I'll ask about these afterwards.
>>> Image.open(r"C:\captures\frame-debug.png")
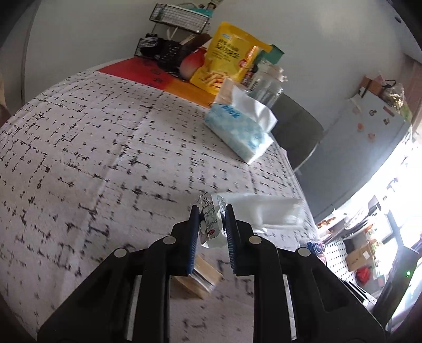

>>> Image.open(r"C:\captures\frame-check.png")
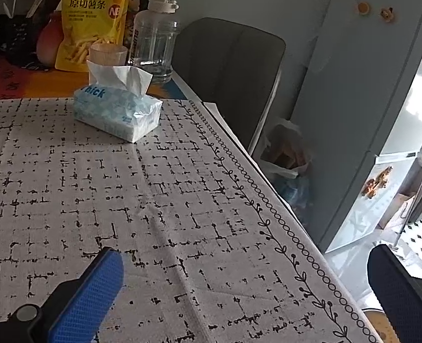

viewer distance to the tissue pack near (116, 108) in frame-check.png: 49 cm.
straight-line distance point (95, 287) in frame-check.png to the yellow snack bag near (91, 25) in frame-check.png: 76 cm.
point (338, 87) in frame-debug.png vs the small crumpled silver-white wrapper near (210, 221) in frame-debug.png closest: The small crumpled silver-white wrapper near (210, 221) in frame-debug.png.
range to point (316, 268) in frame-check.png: 35 cm.
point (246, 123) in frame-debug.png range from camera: 32 cm.
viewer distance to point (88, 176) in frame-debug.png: 15 cm.
